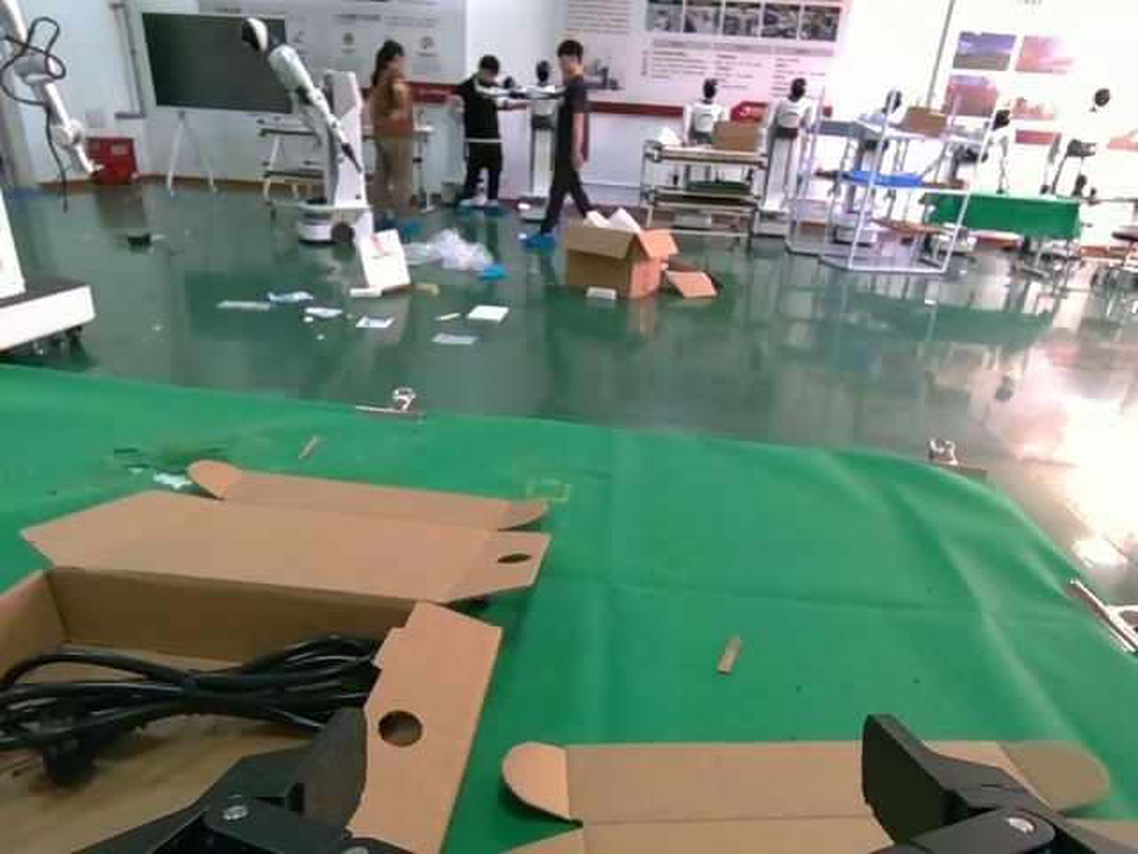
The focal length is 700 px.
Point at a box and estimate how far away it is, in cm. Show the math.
Position in the image: (614, 258)
Endpoints: (568, 259), (660, 265)
Span in the image = sqrt((660 - 568)**2 + (265 - 259)**2) = 92 px
Physical span ~ 55.3 cm
Distance = focal length * physical span / span in the image = 700 * 55.3 / 92 = 420.8 cm
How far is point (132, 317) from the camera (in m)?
3.292
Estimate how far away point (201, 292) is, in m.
3.676
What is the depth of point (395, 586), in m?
0.420
